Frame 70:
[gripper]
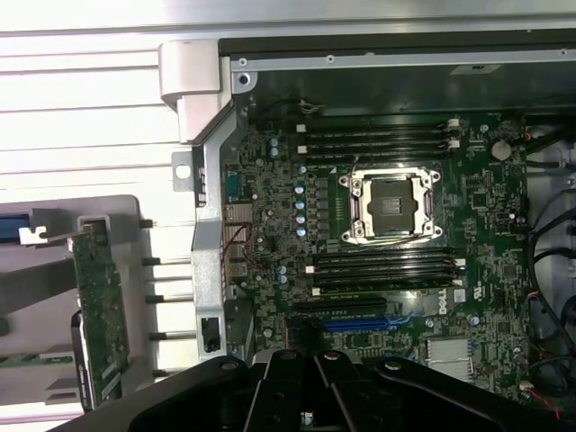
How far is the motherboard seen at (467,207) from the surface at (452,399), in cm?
The distance from the motherboard seen at (467,207) to the surface at (452,399) is 31 cm.
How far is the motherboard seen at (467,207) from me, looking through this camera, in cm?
From the viewpoint of this photo, the motherboard seen at (467,207) is 36 cm away.
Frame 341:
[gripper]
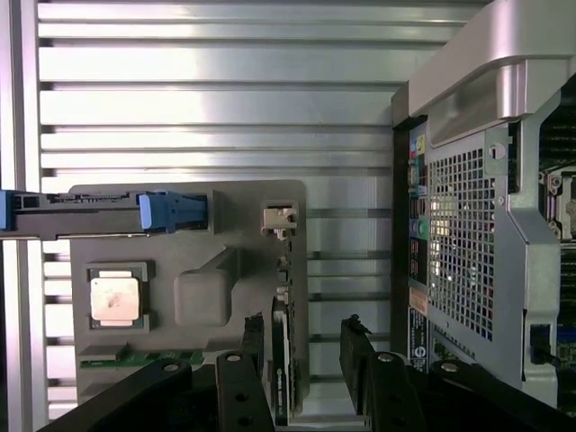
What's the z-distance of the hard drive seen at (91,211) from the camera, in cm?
The image puts the hard drive seen at (91,211) at a depth of 18 cm.
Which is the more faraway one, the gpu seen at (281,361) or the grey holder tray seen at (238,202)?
As for the gpu seen at (281,361) and the grey holder tray seen at (238,202), the farther away is the grey holder tray.
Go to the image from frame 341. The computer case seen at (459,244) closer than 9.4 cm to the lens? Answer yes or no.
no
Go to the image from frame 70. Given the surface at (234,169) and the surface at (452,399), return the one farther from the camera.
As for the surface at (234,169) and the surface at (452,399), the farther away is the surface at (234,169).
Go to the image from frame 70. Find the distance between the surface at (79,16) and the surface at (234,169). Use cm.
From the surface at (79,16) to the surface at (234,169) it is 23 cm.
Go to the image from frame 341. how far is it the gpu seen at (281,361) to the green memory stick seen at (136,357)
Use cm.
The straight-line distance between the gpu seen at (281,361) and the green memory stick seen at (136,357) is 14 cm.
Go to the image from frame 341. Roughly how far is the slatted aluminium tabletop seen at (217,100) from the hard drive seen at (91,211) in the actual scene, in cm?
distance from the slatted aluminium tabletop seen at (217,100) to the hard drive seen at (91,211) is roughly 19 cm
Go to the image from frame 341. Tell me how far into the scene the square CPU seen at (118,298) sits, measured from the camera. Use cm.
Looking through the camera, the square CPU seen at (118,298) is about 31 cm away.
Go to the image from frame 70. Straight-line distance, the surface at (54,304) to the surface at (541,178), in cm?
Going straight from the surface at (54,304) to the surface at (541,178) covers 52 cm.
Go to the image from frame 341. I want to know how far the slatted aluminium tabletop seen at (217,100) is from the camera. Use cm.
Seen from the camera, the slatted aluminium tabletop seen at (217,100) lies at a depth of 33 cm.
